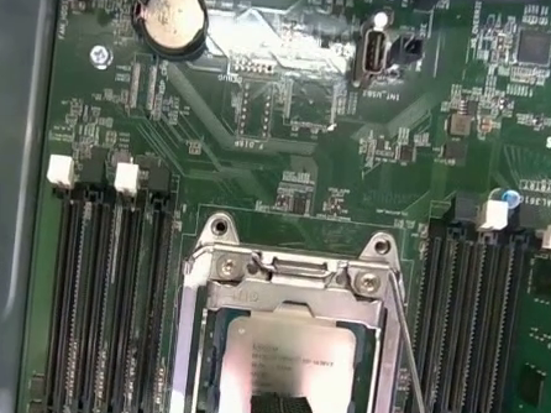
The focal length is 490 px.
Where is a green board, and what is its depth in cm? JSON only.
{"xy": [264, 134], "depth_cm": 16.8}
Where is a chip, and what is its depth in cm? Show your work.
Pixel: (536, 43)
Endpoints: (533, 63), (537, 30)
Span in the image = sqrt((537 - 533)^2 + (63 - 30)^2) = 33 px
Actual span: about 1.1 cm
Depth = focal length * actual span / span in the image = 490 * 1.1 / 33 = 16.3 cm
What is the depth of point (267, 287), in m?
0.163
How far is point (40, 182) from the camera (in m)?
0.166
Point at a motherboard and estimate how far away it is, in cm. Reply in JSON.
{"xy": [360, 142], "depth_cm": 16.9}
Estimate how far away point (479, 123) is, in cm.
16.9
